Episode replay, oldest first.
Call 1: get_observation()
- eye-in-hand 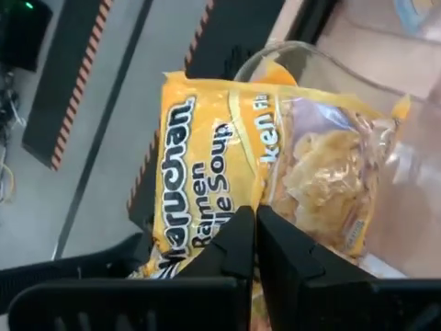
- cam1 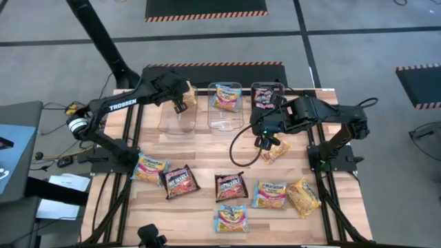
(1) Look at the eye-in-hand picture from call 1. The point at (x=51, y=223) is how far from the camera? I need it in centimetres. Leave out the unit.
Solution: 180.2
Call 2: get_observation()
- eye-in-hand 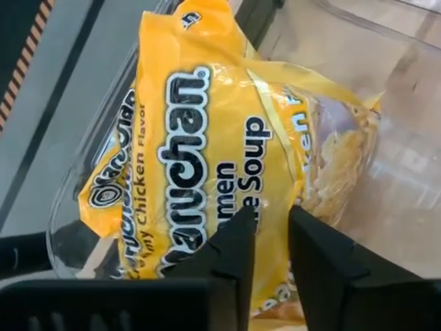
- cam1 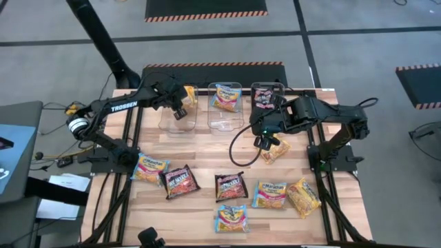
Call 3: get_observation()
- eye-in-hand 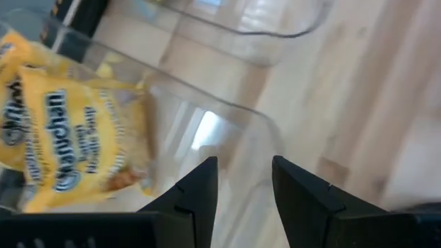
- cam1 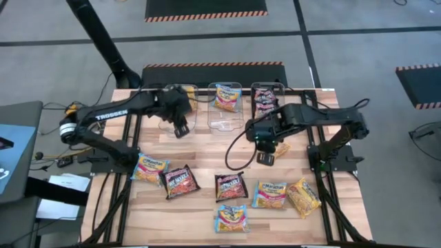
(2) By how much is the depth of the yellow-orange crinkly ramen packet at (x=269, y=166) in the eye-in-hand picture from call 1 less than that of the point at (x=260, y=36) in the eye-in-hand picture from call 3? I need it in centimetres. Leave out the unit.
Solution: 17.2
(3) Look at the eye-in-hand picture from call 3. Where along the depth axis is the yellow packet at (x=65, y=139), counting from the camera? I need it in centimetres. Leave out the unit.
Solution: 19.7
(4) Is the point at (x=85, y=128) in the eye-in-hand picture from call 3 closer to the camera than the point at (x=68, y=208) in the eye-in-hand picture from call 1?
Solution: yes
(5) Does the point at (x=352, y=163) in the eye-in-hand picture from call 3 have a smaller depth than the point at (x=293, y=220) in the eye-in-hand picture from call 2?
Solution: no
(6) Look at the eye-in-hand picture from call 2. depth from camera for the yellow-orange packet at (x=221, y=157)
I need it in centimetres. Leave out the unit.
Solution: 10.7
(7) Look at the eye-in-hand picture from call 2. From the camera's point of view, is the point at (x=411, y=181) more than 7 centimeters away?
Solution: yes
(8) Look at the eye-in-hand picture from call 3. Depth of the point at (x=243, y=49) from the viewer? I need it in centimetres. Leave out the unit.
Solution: 28.3
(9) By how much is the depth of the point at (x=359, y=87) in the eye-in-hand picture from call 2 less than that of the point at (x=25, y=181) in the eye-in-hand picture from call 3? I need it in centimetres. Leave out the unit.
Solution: 9.1
